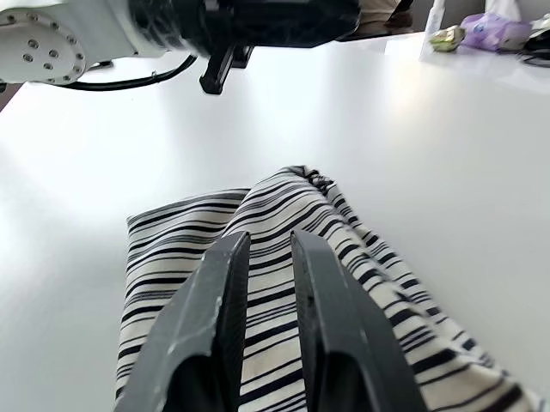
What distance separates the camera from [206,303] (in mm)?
62

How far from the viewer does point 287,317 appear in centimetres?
14.6

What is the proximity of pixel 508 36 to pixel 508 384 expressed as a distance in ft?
2.73

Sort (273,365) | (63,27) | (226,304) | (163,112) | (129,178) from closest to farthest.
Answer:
(226,304), (273,365), (63,27), (129,178), (163,112)

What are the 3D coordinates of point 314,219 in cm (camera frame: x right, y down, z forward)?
(2.9, -0.2, 18.9)

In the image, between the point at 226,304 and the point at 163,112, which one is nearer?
the point at 226,304

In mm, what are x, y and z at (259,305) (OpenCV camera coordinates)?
(-9, 50, 154)

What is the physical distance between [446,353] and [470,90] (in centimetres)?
45.3

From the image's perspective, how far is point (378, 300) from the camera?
146 mm

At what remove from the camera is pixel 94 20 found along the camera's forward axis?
0.18 m

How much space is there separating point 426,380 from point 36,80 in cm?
31.5

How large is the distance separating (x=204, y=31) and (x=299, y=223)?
0.14 m

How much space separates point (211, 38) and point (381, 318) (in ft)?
0.62

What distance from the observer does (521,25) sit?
59.3 centimetres

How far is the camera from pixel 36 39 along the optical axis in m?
0.17

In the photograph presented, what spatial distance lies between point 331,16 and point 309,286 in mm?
152

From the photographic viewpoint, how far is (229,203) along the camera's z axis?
213mm

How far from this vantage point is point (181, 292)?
0.217 ft

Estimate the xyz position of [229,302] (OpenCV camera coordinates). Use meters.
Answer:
(-0.011, 0.020, 0.064)

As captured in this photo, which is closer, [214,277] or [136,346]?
[214,277]

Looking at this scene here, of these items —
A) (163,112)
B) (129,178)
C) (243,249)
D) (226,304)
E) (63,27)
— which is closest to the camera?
(226,304)

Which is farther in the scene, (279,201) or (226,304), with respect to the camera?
(279,201)

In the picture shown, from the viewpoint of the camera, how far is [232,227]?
19.7cm
